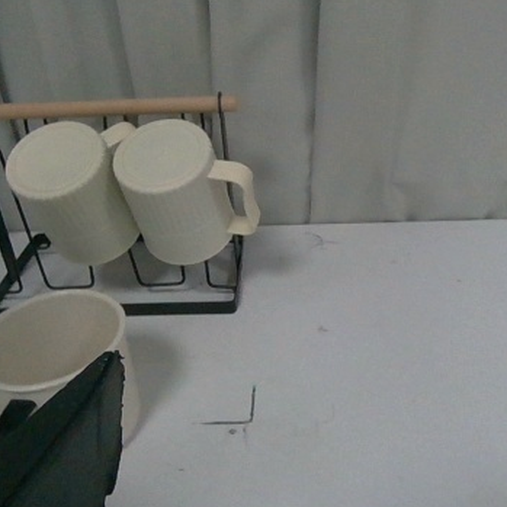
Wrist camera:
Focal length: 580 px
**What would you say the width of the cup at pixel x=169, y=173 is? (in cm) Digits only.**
8.7

